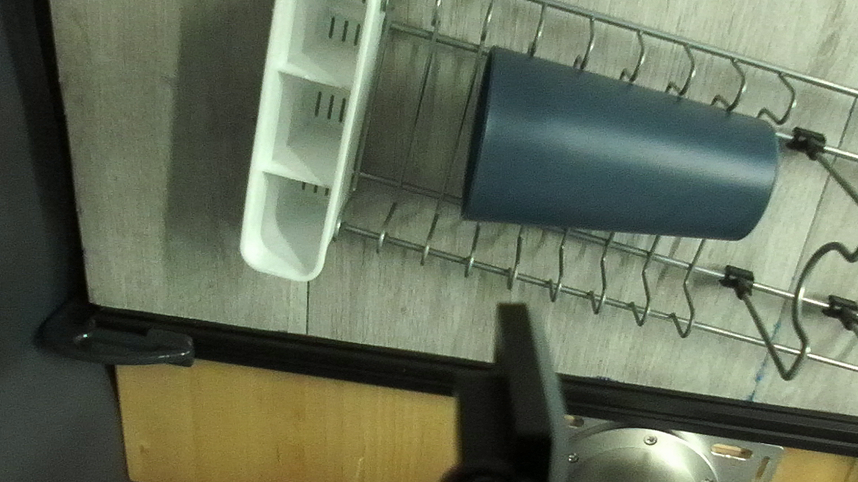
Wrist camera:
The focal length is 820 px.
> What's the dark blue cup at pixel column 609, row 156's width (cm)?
Somewhere near 7.2cm.
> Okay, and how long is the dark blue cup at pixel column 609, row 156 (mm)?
About 153mm.
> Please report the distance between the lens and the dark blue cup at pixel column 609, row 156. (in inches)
The dark blue cup at pixel column 609, row 156 sits about 15.7in away.
